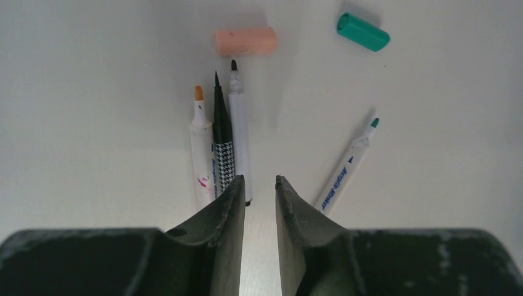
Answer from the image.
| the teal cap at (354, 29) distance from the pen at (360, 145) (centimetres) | 7.3 |
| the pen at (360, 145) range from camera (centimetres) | 18.0 |
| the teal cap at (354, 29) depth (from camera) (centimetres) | 14.9 |
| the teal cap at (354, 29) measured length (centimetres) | 3.2 |
